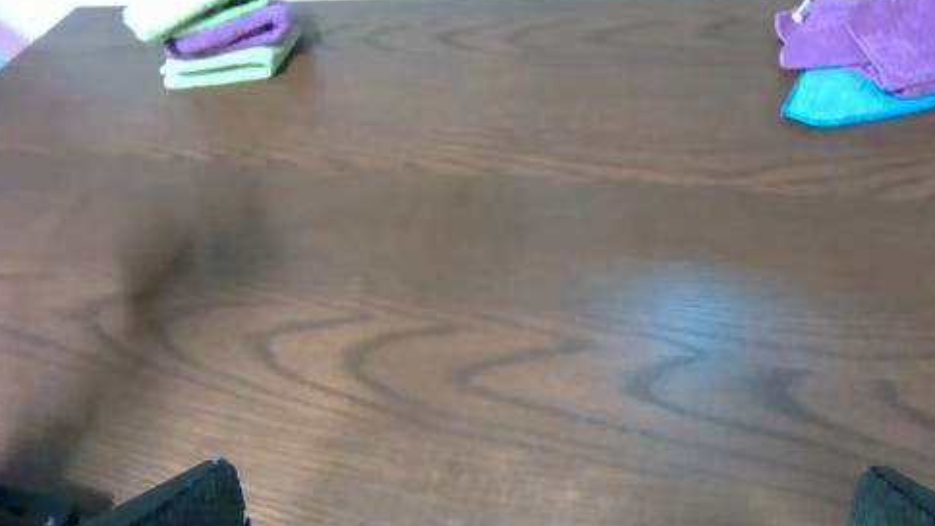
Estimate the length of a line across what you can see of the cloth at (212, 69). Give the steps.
Real span ≈ 17.4 cm
Edge pixels: (165, 81), (291, 51)
Apparent span = √((291 - 165)² + (81 - 51)²) = 130 px
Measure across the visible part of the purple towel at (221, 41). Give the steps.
Real span ≈ 16.4 cm
Edge pixels: (172, 59), (290, 16)
Apparent span = √((290 - 172)² + (59 - 16)²) = 126 px
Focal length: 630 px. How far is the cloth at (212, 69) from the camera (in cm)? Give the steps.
Distance = focal length × real span / apparent span = 630 × 17.4 / 130 = 84.3 cm
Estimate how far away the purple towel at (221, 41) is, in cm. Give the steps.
Distance = focal length × real span / apparent span = 630 × 16.4 / 126 = 82.0 cm
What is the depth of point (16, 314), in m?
0.618
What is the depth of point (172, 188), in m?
0.703
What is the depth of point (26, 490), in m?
0.479
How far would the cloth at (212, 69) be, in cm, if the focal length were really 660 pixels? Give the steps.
Distance = focal length × real span / apparent span = 660 × 17.4 / 130 = 88.3 cm
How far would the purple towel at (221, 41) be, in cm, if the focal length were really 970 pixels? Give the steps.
Distance = focal length × real span / apparent span = 970 × 16.4 / 126 = 126.3 cm
